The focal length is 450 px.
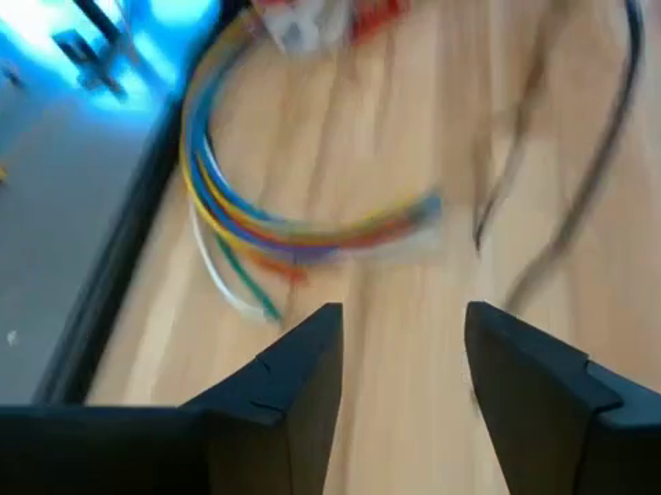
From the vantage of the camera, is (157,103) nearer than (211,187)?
No

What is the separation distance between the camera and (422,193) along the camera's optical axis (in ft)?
0.985

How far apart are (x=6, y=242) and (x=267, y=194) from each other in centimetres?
207.4

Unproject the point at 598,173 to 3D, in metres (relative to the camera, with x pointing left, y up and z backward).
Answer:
(-0.162, 0.045, -0.260)

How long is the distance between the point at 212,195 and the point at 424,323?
203 millimetres

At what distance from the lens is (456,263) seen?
26.6 cm

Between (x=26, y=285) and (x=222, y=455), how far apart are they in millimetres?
2067

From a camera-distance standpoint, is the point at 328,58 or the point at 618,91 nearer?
the point at 618,91

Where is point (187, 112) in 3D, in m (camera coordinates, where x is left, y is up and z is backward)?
(0.131, 0.125, -0.419)

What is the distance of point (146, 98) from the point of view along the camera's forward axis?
84.99 inches

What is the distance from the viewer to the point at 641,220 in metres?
0.237

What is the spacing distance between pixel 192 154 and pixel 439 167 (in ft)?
0.701

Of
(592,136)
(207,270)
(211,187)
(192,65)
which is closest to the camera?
(592,136)

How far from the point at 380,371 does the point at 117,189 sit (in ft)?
6.141

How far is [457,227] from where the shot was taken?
278mm

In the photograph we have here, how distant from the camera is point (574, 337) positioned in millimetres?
221

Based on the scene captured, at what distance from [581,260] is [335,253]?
14.9 cm

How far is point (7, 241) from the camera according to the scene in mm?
1951

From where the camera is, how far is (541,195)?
267 mm

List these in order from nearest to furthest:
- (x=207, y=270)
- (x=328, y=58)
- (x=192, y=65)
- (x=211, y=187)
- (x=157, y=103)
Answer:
(x=207, y=270), (x=211, y=187), (x=328, y=58), (x=192, y=65), (x=157, y=103)

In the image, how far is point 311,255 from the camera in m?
0.305

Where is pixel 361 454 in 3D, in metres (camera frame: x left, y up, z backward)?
(-0.016, -0.109, -0.233)

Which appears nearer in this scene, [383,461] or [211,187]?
[383,461]
